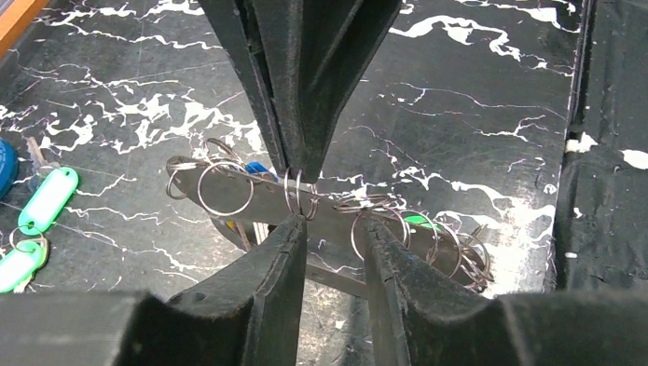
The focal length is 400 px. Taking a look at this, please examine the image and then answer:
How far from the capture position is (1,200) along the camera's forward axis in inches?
11.11

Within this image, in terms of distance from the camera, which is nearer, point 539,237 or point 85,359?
point 85,359

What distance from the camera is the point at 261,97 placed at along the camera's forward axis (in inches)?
5.15

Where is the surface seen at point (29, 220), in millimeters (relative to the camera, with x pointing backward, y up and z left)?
(-269, -24, 192)

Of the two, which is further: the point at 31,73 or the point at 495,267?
the point at 31,73

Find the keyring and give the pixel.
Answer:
(224, 189)

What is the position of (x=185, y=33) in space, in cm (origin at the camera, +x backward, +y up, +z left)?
(-32.0, 11.8, 11.0)

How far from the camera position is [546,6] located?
278 millimetres

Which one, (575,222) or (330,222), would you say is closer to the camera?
(330,222)

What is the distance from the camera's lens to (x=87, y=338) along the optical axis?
3.2 cm

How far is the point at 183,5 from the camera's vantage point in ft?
1.10

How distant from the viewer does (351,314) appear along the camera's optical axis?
21.7 centimetres

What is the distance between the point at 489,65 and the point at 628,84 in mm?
88

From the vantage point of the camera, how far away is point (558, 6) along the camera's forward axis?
0.28m

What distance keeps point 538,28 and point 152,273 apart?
0.30m

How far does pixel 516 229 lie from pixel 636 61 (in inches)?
5.88

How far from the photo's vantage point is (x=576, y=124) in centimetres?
24.2

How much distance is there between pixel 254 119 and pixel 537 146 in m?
0.18
